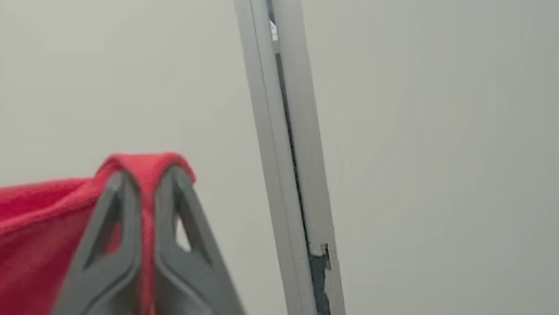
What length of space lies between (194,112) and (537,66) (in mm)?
367

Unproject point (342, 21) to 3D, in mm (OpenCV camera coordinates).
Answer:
(68, -155, 638)

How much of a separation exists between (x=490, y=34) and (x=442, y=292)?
29.3 centimetres

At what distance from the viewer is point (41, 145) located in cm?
66.5

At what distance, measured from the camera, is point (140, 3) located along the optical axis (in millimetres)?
613

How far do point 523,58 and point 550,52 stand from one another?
2.4 centimetres

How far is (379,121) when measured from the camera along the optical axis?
0.656 meters

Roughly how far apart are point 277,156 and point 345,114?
9.3cm

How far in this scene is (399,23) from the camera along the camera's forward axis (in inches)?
24.85

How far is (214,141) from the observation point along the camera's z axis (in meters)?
0.672

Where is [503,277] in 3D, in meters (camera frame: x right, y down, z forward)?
(0.239, 0.132, 0.673)

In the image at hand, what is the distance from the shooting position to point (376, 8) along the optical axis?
0.630m

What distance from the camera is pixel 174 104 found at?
2.169ft

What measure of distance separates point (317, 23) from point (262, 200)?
0.222m

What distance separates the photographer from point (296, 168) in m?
0.684

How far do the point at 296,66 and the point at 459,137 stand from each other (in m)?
0.191

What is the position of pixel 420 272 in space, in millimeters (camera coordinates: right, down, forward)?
(157, 132, 685)

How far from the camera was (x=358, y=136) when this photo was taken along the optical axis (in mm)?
663
